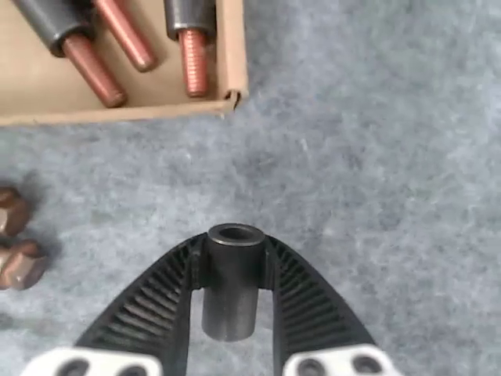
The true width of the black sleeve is nineteen millimetres.
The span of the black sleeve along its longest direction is thirty-nine millimetres.
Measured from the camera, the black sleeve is one hundred fifteen millimetres away.
